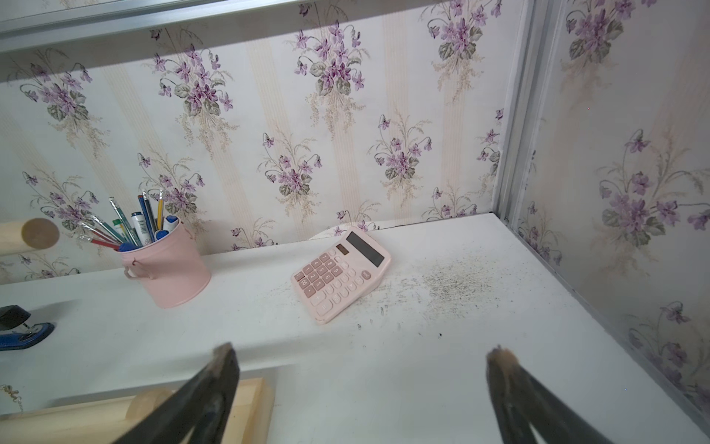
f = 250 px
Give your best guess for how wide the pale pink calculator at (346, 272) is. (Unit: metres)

I'd put it at 0.147 metres.

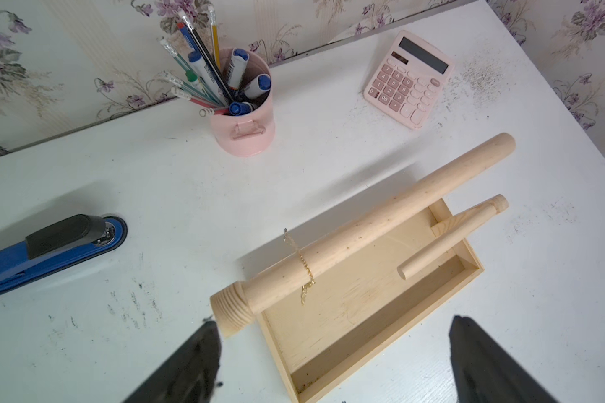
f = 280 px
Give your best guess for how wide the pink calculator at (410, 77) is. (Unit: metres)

I'd put it at 0.121 metres.

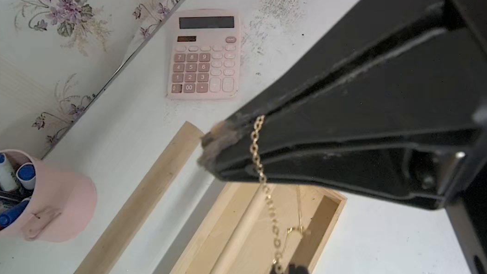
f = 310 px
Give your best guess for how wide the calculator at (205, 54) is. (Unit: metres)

I'd put it at 0.118 metres.

